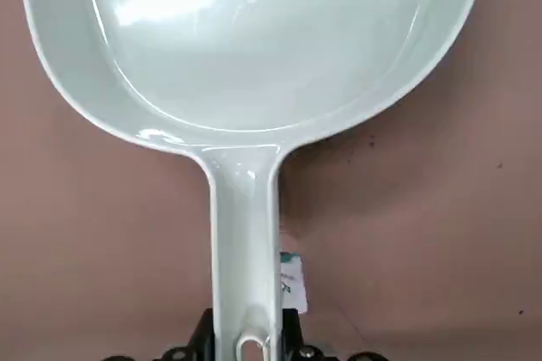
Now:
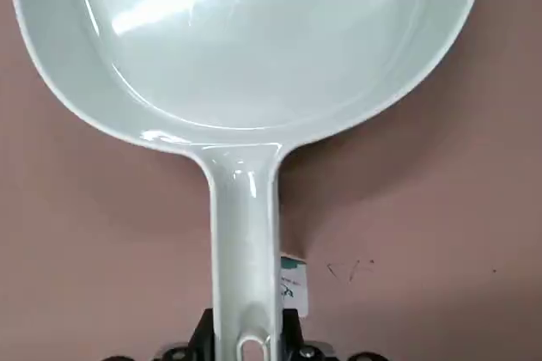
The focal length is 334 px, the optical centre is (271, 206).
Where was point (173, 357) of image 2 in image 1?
on the gripper
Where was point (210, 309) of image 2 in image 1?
on the gripper
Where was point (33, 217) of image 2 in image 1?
[33, 70]
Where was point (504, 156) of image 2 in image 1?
[525, 34]
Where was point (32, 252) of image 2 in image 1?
[29, 108]
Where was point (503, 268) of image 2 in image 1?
[510, 163]
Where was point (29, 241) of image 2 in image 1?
[27, 95]
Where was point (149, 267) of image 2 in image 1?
hidden
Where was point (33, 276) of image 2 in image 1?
[27, 134]
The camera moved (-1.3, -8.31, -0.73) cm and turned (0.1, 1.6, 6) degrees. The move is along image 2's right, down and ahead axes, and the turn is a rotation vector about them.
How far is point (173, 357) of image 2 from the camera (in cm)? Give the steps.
In image 1: it moves with the camera, so can't triangulate
Depth ≈ 10.6 cm
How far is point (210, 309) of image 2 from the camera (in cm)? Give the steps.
In image 1: it moves with the camera, so can't triangulate
Depth ≈ 14.3 cm
